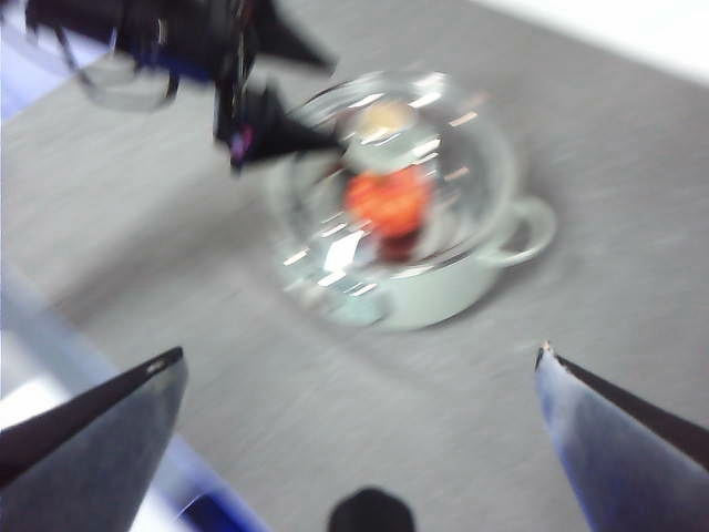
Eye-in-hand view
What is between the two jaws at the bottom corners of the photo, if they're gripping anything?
Nothing, they're empty
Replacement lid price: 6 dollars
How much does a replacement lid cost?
6 dollars
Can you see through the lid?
Yes, the lid is clear enough to see something orange-red inside.
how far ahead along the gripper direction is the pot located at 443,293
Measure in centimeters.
Still 29.7 centimeters.
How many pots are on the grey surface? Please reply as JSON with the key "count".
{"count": 1}
